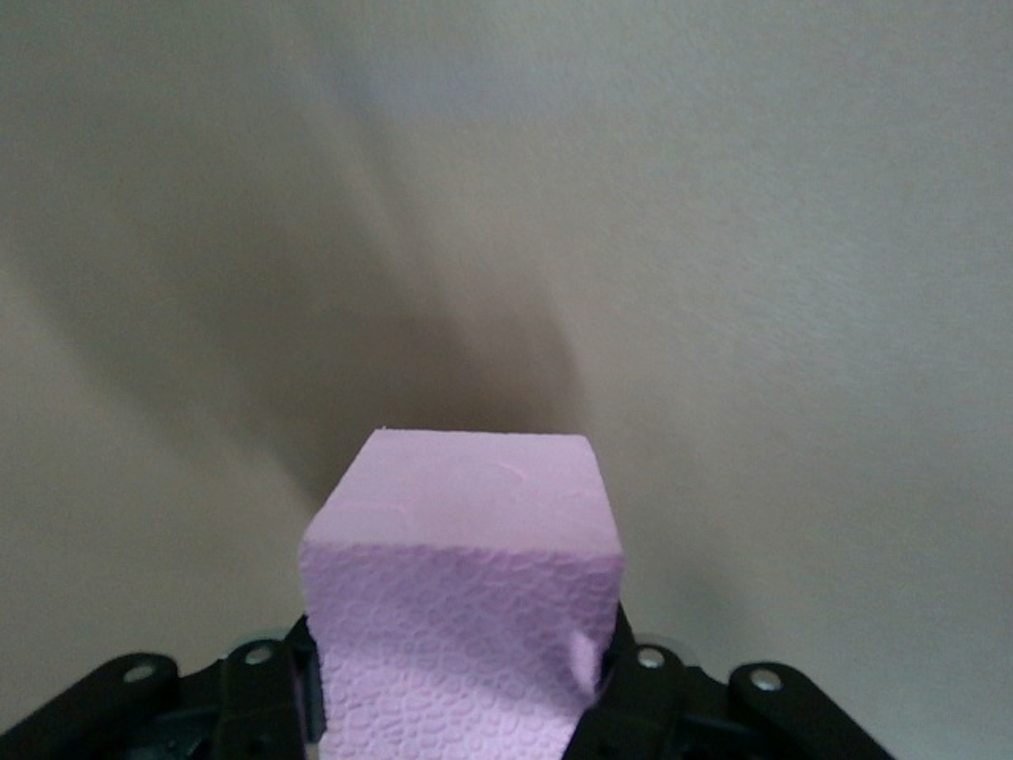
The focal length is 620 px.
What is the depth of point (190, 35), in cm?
15.7
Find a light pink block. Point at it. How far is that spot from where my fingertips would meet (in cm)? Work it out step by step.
Where the fingertips would meet: at (473, 618), depth: about 16.4 cm
Light pink block: at (462, 558), depth: about 11.1 cm
Forward = object depth - fingertip depth = 11.1 - 16.4 = -5.3 cm
Right of the fingertips: about 0.2 cm
Down from the fingertips: about -3.1 cm
Straight-line distance = sqrt(forward^2 + right^2 + down^2) = sqrt((-5.3)^2 + 0.2^2 + (-3.1)^2) = 6.1 cm
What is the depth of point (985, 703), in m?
0.207
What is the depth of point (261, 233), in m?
0.173
